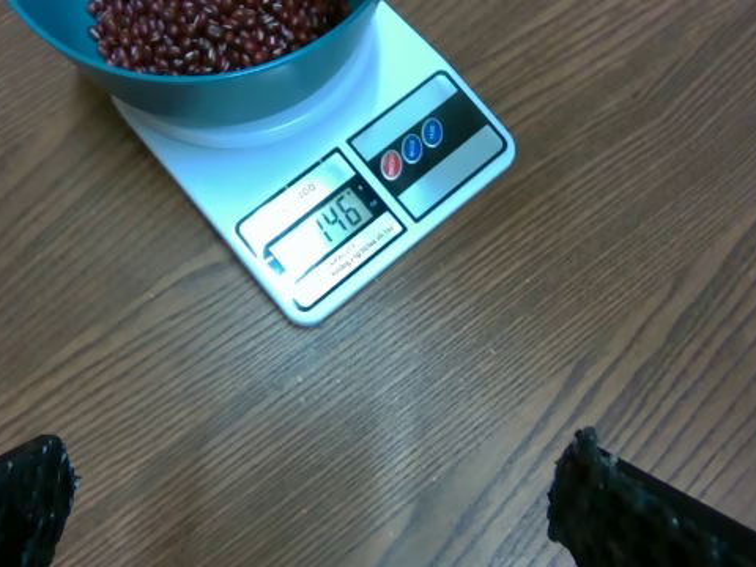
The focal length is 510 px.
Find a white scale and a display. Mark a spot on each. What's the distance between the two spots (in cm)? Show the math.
White scale: pixel (325, 183), depth ~ 25.8 cm
Display: pixel (342, 214), depth ~ 25.8 cm
Gap across the image ~ 1.8 cm
Depth gap = 25.8 - 25.8 = 0.0 cm
Straight-line distance = sqrt(gap across the image**2 + depth gap**2) = sqrt(1.8**2 + 0.0**2) = 1.8 cm
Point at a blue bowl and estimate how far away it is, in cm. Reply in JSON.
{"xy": [202, 101], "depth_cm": 19.8}
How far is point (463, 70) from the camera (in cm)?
29.8
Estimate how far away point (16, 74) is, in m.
0.30
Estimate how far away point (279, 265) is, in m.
0.25
